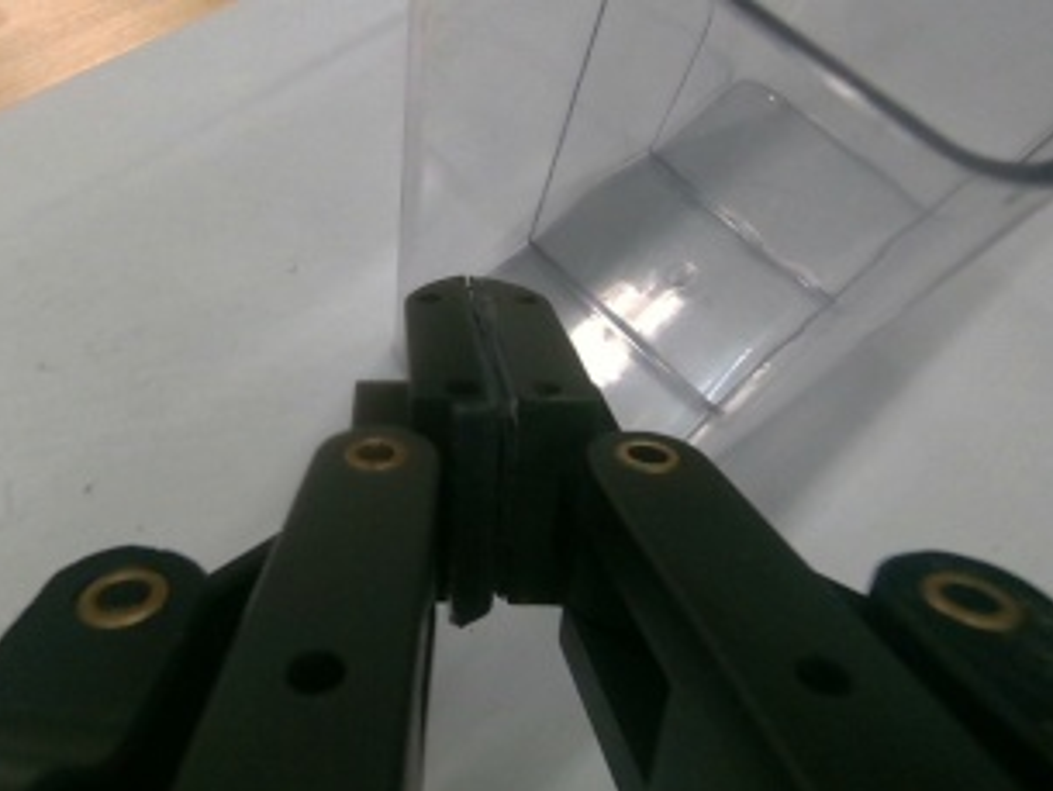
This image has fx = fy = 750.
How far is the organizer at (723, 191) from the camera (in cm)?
17.8
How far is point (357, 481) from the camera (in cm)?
7.8
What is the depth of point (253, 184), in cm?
17.0
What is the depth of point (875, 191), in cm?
17.8
